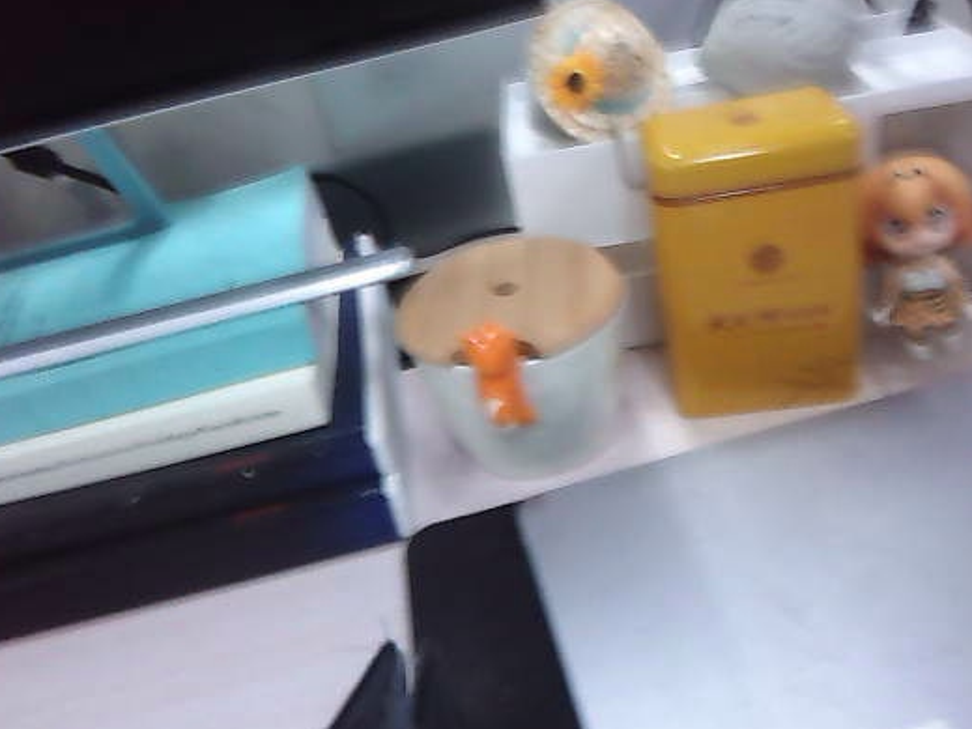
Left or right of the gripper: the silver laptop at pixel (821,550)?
right
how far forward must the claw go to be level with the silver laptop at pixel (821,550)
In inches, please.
6.1
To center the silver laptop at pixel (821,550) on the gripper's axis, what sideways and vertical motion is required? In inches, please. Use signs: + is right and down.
[4.8, 5.8]
